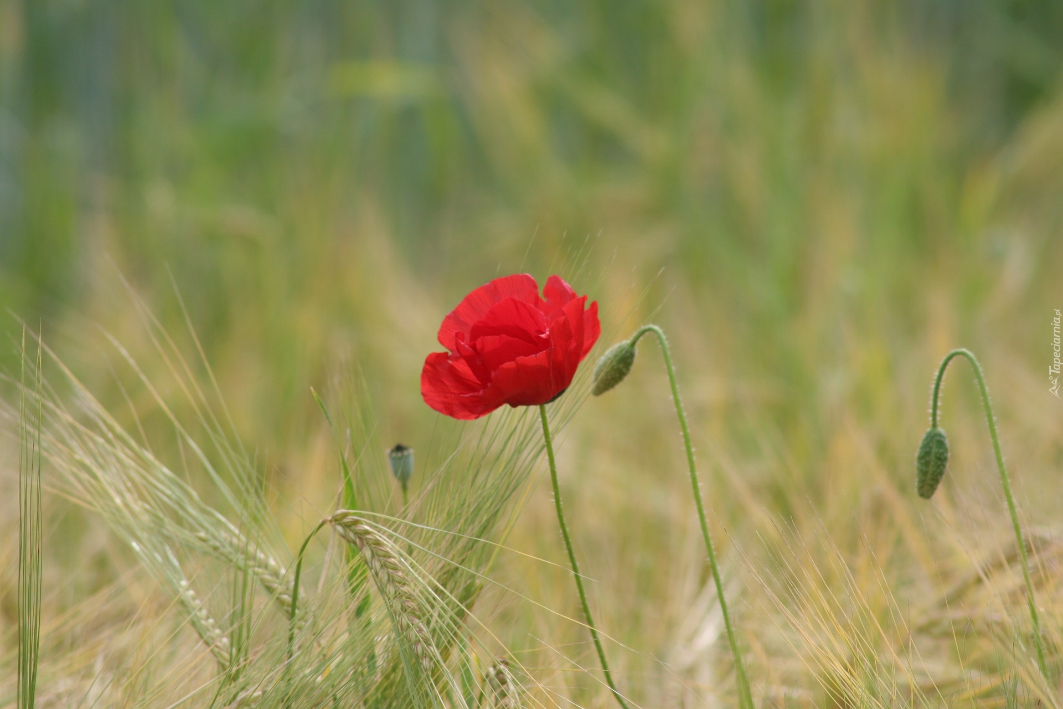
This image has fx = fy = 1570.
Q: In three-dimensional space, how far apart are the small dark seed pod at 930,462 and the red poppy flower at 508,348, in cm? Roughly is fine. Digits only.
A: 14
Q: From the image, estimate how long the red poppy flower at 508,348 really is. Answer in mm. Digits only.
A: 60
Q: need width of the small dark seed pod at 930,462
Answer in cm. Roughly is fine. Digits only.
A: 1
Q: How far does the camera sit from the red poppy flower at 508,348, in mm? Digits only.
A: 473
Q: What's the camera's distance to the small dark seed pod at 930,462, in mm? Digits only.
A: 505
